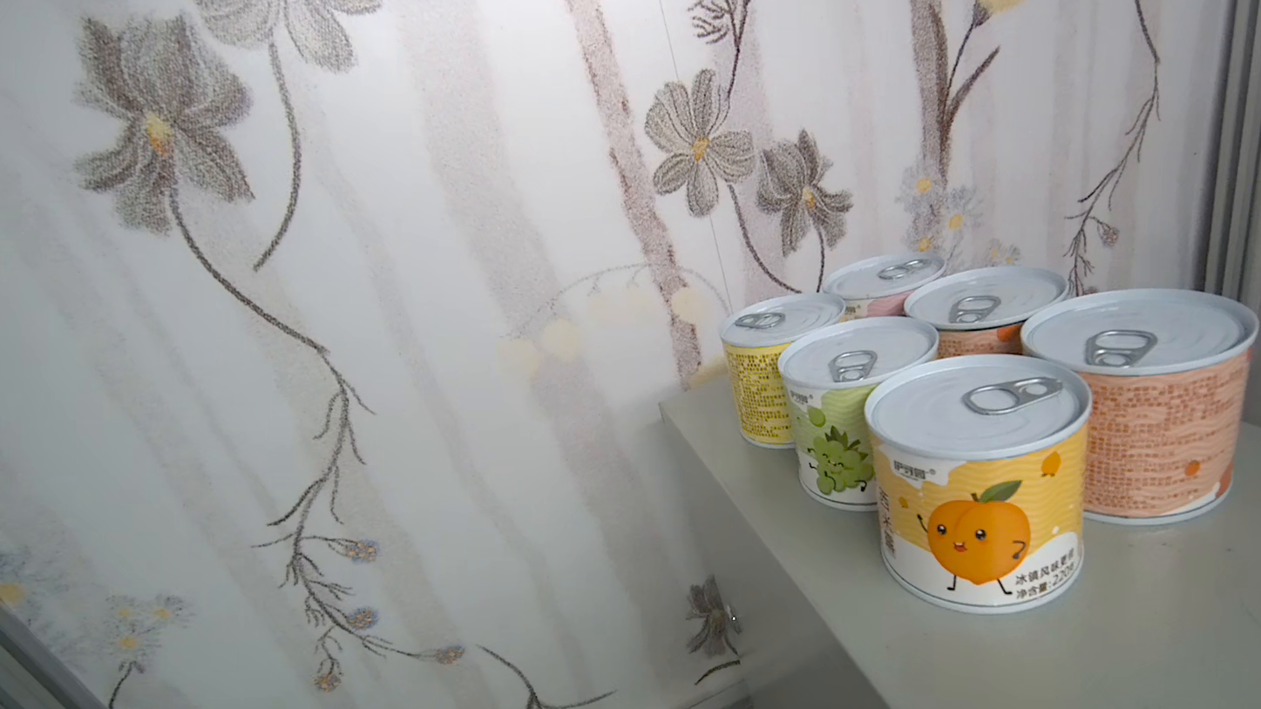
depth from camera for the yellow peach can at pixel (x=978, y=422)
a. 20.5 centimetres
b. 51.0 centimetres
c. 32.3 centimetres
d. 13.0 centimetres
a. 20.5 centimetres
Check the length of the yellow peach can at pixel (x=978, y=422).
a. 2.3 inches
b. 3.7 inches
b. 3.7 inches
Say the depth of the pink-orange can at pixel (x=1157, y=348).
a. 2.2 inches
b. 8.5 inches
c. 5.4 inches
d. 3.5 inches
b. 8.5 inches
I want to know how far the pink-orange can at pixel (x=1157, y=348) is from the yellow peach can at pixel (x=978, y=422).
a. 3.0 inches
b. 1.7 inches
a. 3.0 inches
